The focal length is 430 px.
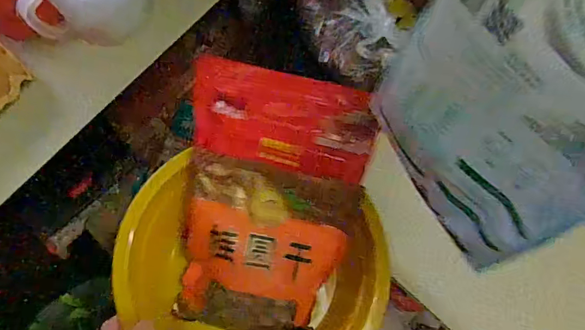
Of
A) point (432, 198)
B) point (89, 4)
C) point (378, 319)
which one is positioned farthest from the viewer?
point (89, 4)

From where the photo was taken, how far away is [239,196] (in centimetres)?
57.0

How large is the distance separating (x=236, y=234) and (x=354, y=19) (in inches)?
15.48

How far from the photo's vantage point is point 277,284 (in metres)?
0.575

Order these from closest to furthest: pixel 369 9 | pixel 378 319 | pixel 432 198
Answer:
pixel 432 198
pixel 378 319
pixel 369 9

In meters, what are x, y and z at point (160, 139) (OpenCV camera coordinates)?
(-0.241, -0.045, 0.783)

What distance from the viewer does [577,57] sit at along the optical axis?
0.274 metres

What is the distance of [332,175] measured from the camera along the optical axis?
1.858 ft

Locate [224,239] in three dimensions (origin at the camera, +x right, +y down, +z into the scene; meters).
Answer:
(-0.091, 0.099, 0.567)

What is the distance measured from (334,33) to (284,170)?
28.1cm

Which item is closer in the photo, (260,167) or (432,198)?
(432,198)

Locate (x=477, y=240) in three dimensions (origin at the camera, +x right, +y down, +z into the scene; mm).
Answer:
(158, 66, 378)

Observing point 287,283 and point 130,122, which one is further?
point 130,122

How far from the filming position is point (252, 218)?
0.571 meters

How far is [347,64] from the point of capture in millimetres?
715

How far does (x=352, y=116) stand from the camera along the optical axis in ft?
1.861

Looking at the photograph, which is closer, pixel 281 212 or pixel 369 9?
pixel 281 212

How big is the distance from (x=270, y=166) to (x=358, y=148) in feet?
0.375

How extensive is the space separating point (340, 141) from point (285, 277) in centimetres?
19.4

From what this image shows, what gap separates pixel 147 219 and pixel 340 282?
27.3cm

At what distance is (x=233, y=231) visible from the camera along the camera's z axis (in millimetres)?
568

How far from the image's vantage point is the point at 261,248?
1.887ft

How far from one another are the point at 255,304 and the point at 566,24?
45.7 centimetres
